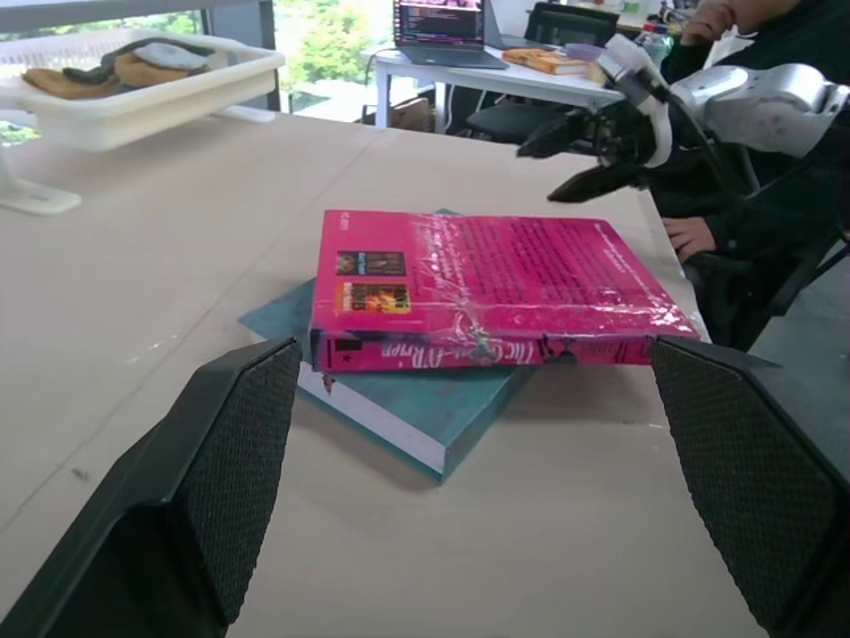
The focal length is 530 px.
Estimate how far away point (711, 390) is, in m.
0.081
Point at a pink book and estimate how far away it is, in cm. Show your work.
Position in the image: (420, 291)
Edges: (316, 291), (663, 291)
Size in pixels = 663 - 316 = 347 px
Physical size: about 22.4 cm
Distance = focal length * physical size / size in pixels = 530 * 22.4 / 347 = 34.2 cm
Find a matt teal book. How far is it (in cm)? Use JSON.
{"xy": [429, 415], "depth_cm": 26.9}
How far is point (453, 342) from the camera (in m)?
0.285
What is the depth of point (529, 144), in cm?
44.6
